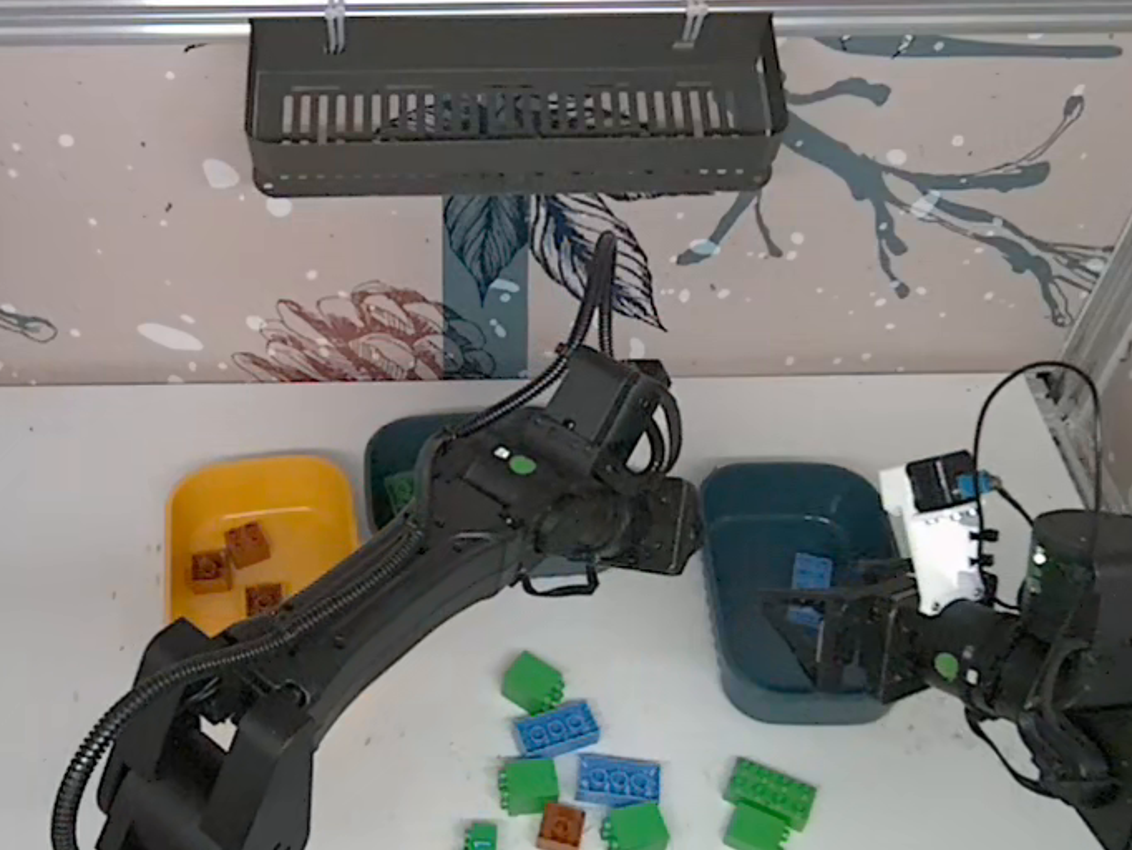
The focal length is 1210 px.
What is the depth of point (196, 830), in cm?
57.0
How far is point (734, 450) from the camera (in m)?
1.190
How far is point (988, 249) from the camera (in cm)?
118.2
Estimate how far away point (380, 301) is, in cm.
122.5
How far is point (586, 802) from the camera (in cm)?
94.6
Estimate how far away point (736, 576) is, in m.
1.095
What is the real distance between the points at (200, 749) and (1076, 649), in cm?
44.8
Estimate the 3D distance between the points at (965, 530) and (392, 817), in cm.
48.0
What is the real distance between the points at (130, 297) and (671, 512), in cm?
64.8
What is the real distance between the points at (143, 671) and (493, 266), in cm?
71.8
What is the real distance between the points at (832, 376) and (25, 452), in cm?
84.3
